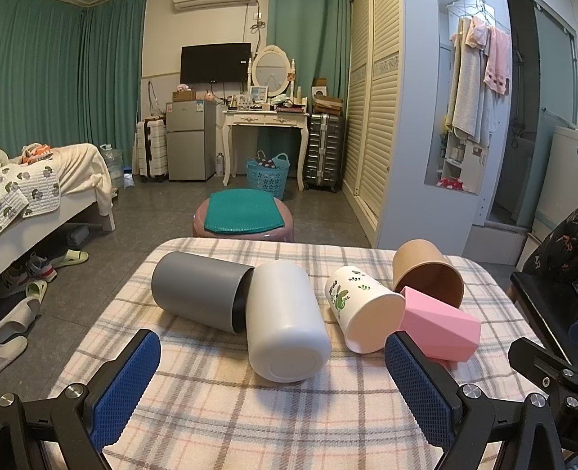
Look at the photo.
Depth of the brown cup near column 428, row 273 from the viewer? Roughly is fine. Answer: 317 mm
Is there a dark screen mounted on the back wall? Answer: Yes, a dark screen is mounted on the back wall.
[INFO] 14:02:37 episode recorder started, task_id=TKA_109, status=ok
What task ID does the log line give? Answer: TKA_109
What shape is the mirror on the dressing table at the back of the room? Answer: Oval
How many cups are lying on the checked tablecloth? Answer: Five cups
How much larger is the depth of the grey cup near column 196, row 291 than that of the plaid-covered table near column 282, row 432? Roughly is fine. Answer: 75 mm
